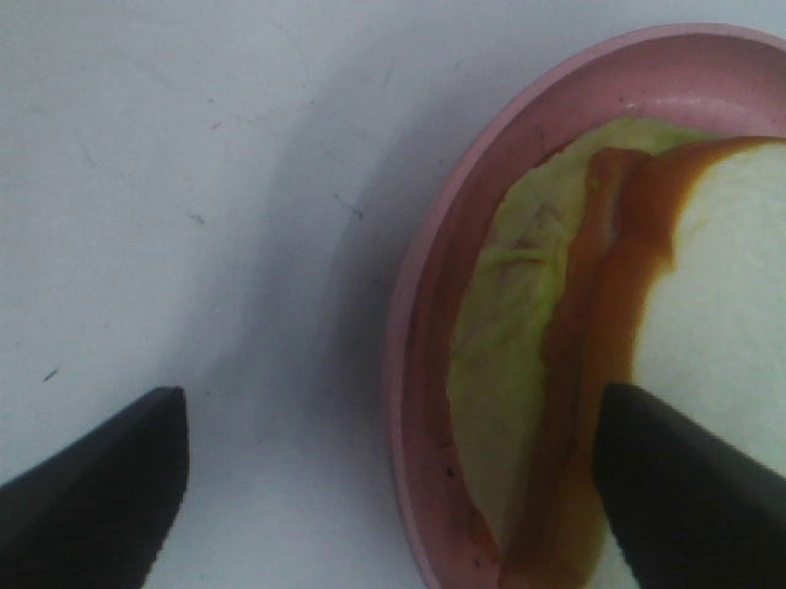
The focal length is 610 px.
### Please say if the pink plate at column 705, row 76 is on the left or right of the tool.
right

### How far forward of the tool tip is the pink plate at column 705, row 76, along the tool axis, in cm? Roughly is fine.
9 centimetres

